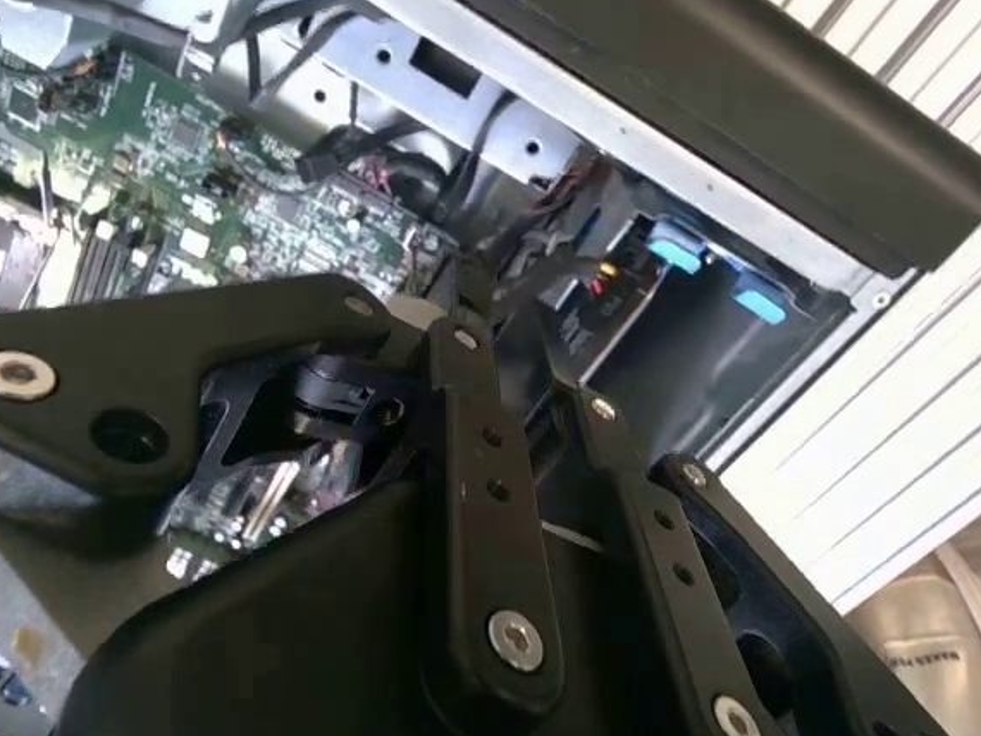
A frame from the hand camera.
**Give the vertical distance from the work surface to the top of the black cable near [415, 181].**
Its top is 1.9 centimetres up.

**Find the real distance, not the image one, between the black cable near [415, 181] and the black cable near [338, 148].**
4.3 centimetres or so.

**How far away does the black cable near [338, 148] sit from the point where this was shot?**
Around 30.9 centimetres.

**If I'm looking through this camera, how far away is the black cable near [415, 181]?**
Approximately 33.6 centimetres.

